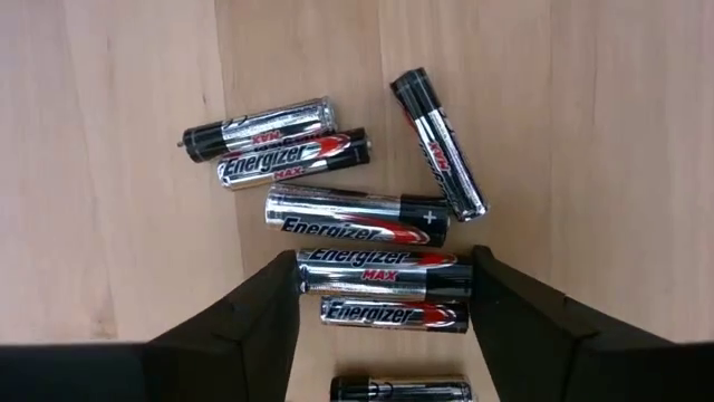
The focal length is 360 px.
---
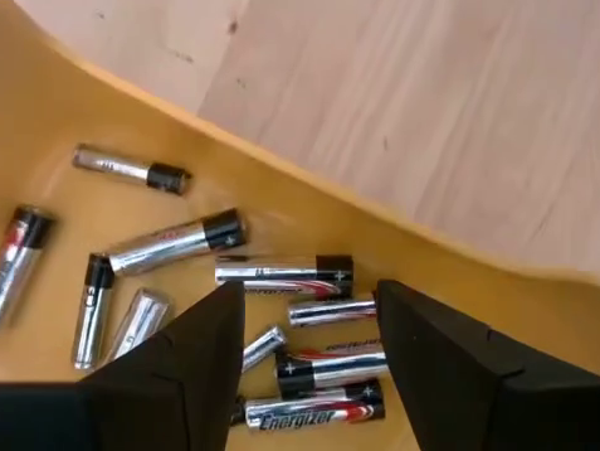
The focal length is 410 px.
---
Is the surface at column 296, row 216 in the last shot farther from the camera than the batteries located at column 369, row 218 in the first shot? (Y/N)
Y
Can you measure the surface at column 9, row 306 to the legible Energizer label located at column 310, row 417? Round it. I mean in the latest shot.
approx. 12 centimetres
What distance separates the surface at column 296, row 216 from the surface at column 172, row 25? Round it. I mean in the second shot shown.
approx. 9 centimetres
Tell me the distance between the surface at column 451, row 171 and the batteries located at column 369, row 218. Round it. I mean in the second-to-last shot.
approx. 2 centimetres
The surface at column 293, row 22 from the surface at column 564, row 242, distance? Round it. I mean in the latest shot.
approx. 13 centimetres
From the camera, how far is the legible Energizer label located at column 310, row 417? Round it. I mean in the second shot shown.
approx. 15 centimetres
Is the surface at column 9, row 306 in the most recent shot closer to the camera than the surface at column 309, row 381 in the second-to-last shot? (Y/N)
N
